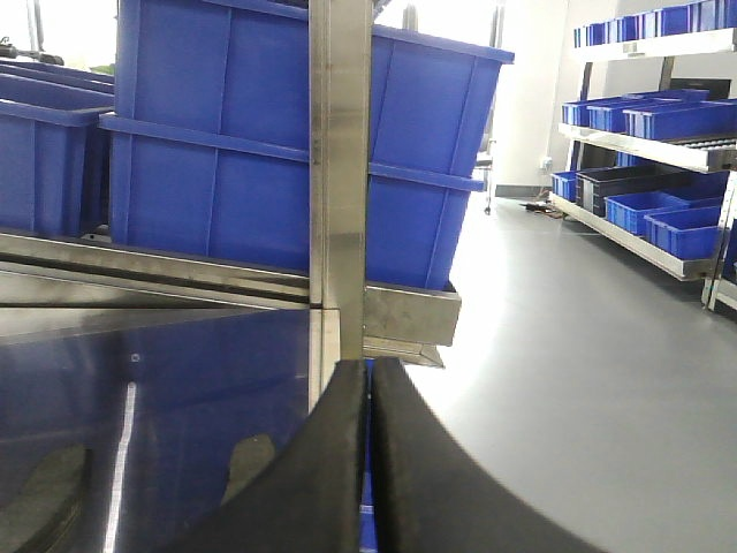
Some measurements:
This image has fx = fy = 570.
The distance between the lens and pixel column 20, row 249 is 68 cm.
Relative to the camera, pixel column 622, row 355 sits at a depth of 234 cm.
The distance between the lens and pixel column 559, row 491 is 157 cm.
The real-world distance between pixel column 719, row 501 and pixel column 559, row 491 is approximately 42 cm.
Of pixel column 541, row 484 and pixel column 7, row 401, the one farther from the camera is pixel column 541, row 484.
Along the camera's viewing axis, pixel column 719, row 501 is 156 cm out.
